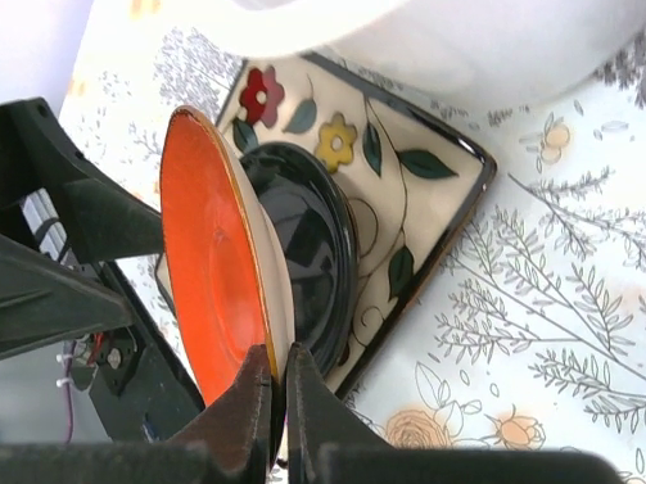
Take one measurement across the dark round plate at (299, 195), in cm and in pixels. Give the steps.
Physical size ~ 11.6 cm
Opposite edges: (281, 142), (344, 346)
Apparent size = sqrt((344 - 281)**2 + (346 - 142)**2) = 214 px
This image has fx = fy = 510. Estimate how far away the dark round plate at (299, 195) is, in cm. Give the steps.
Distance = focal length * physical size / apparent size = 510 * 11.6 / 214 = 27.6 cm
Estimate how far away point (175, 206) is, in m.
0.192
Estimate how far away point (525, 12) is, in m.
0.147
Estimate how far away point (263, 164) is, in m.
0.290
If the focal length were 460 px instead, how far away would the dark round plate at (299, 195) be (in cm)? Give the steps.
Distance = focal length * physical size / apparent size = 460 * 11.6 / 214 = 24.9 cm
